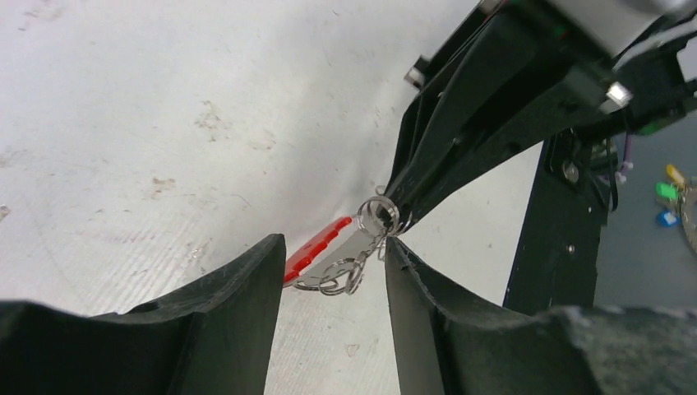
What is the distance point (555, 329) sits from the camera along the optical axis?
32 mm

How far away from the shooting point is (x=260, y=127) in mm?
320

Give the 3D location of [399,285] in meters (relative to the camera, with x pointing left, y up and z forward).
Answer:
(-0.016, -0.024, 0.104)

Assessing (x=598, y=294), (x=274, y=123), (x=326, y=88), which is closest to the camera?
(x=274, y=123)

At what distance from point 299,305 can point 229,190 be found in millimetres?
113

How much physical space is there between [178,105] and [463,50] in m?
0.233

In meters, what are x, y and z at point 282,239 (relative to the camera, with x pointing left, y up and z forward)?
(0.026, -0.015, 0.142)

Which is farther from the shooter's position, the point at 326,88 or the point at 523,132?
the point at 326,88

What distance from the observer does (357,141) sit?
35.8 centimetres

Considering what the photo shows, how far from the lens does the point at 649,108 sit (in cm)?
39.2

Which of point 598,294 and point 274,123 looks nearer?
point 274,123

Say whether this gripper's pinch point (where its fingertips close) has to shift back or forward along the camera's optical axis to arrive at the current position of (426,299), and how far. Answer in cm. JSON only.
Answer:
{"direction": "back", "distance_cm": 6.8}

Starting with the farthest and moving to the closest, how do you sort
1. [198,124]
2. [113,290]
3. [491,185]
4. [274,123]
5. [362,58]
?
[491,185] → [362,58] → [274,123] → [198,124] → [113,290]

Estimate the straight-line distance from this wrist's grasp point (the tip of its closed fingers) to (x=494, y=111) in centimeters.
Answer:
10.6

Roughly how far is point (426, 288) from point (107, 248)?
0.831 ft

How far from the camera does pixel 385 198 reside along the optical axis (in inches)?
7.93

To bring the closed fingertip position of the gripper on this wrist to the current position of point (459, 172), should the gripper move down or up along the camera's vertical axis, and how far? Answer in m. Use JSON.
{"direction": "up", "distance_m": 0.032}

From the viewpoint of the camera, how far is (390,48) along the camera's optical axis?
40.4cm

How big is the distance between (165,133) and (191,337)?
26.7cm

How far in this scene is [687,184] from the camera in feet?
1.956

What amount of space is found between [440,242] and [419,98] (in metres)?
0.196

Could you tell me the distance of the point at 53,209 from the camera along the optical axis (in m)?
0.246

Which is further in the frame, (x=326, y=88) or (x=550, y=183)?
(x=550, y=183)

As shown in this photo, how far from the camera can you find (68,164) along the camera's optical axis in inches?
10.05

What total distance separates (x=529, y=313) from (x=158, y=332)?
0.429 metres

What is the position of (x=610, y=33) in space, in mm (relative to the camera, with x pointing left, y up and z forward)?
(-109, 69, 145)

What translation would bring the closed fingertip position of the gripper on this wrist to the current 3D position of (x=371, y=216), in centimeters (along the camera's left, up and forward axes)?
(-2.0, 0.9, 5.3)
